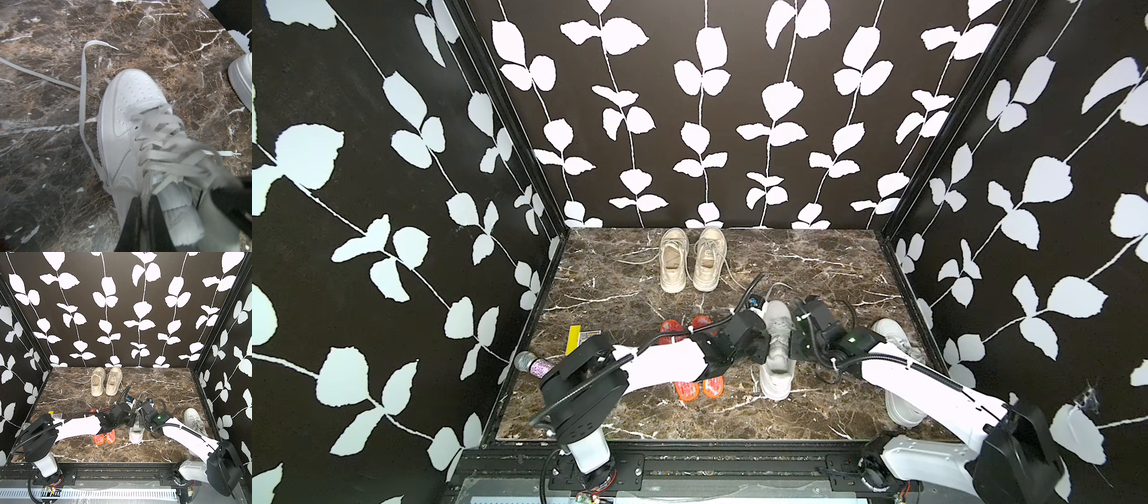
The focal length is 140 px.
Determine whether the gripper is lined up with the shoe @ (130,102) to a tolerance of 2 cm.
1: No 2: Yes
1: No
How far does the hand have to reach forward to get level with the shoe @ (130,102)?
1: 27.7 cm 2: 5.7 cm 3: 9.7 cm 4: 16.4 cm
3: 9.7 cm
